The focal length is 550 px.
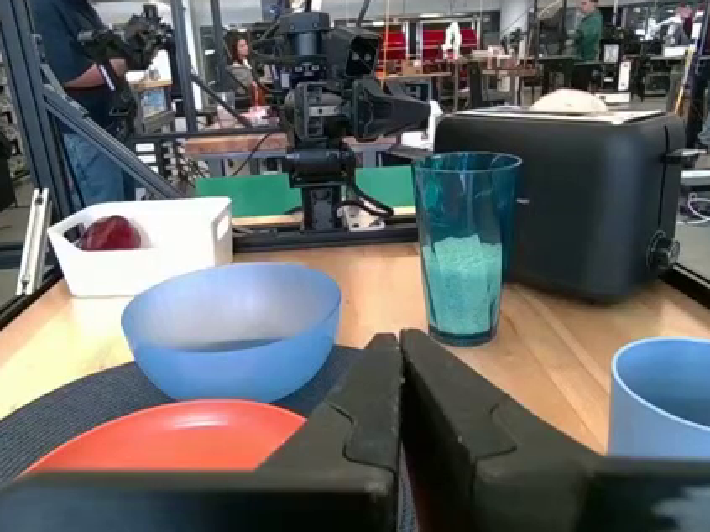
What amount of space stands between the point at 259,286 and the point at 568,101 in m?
0.375

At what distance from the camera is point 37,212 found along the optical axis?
686 mm

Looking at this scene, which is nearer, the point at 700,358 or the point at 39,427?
the point at 700,358

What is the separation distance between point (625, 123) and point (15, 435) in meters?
0.554

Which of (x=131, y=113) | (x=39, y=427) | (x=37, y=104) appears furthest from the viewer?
(x=131, y=113)

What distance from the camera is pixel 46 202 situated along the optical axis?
2.289 feet

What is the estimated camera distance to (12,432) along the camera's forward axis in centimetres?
38.6

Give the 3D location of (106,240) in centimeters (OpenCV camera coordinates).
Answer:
(-30.9, -3.1, 66.5)

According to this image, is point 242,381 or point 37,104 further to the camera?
point 37,104

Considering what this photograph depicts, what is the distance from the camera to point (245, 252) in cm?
75.3

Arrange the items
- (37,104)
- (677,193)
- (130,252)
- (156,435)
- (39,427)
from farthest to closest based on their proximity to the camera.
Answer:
1. (37,104)
2. (130,252)
3. (677,193)
4. (39,427)
5. (156,435)

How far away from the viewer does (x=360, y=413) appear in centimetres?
7.1

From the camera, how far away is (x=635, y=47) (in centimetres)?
463.2

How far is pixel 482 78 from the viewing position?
490.0 centimetres

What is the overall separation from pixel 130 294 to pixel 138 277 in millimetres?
27

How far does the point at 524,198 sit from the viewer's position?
21.84 inches

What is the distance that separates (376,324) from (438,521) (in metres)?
0.454

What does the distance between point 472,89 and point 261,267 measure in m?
4.853

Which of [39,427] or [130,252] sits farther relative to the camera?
[130,252]

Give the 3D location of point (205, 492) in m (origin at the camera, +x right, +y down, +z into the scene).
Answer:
(-0.010, 0.014, 0.034)

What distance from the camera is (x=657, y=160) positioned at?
0.498 meters

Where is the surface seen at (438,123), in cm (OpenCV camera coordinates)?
(10.3, -17.7, 68.1)

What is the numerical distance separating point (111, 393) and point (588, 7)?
526.7cm
